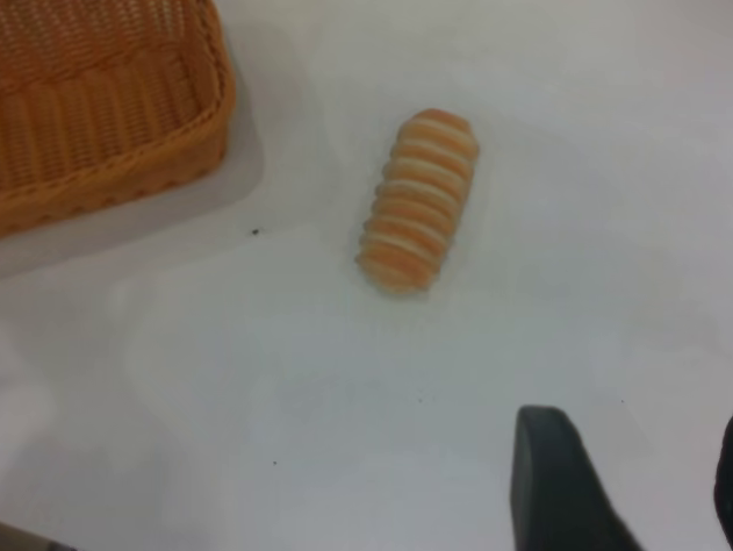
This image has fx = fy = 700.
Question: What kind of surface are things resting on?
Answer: They are on a plain white surface with a few small dark specks.

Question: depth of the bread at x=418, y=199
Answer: Close to 49.7 cm.

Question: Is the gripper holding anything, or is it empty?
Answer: It's empty

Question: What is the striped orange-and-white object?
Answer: It looks like a small loaf of bread.

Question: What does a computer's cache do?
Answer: It keeps frequently used data close at hand so it can be accessed faster.

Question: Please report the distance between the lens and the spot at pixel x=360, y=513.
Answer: 45.1 cm.

